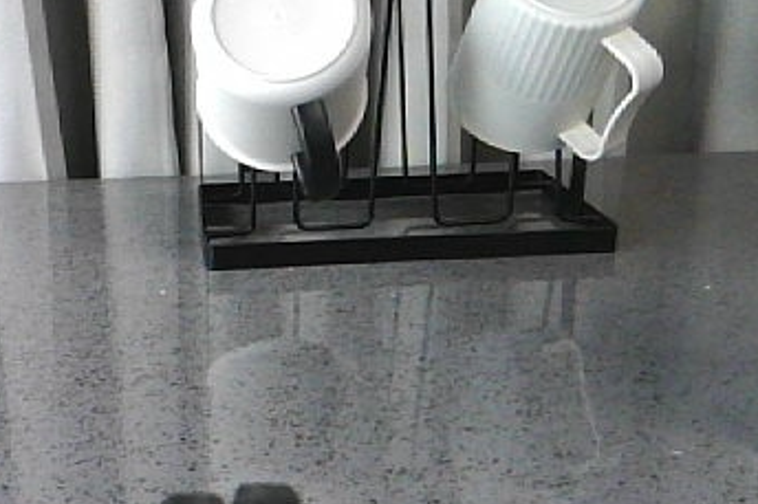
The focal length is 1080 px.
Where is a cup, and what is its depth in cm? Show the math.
Location: (547, 31)
Edges: (474, 8), (659, 79)
Span in pixels = √((659 − 474)² + (79 − 8)²) = 198 px
True span ≈ 10.0 cm
Distance = focal length × true span / span in pixels = 1080 × 10.0 / 198 = 54.5 cm
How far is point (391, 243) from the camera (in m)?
0.59
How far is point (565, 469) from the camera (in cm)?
38.0
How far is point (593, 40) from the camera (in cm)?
53.2
